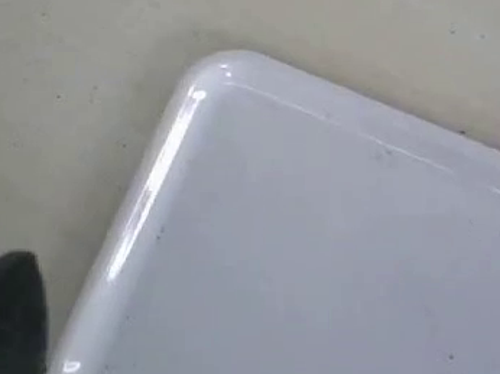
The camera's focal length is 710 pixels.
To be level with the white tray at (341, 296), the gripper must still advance 6.7 in.
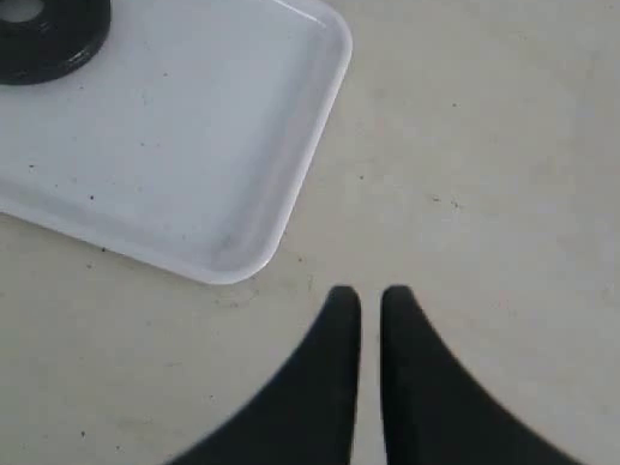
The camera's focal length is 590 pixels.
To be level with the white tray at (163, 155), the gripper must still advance 8.6 in.
